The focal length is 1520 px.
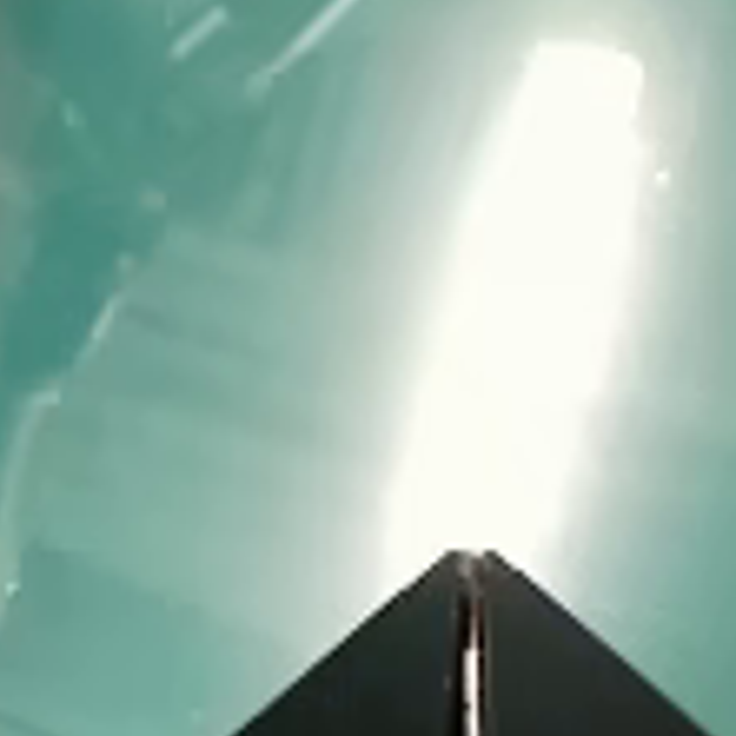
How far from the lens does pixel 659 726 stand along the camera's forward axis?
122 millimetres

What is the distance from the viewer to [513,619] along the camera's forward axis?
14.7cm

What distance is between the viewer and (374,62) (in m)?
0.367

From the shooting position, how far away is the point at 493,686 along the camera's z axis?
0.141 meters

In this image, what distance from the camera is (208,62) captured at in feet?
1.254

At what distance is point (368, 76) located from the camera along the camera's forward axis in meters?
0.368

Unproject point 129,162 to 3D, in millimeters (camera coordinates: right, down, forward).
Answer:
(-62, -53, 392)

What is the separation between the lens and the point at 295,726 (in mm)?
121

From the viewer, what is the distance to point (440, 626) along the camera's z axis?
0.470ft

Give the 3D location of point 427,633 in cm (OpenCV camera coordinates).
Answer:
(0.6, 2.5, 14.2)

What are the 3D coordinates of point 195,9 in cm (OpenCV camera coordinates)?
(-4.3, -9.0, 38.3)

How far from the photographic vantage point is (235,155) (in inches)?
15.04
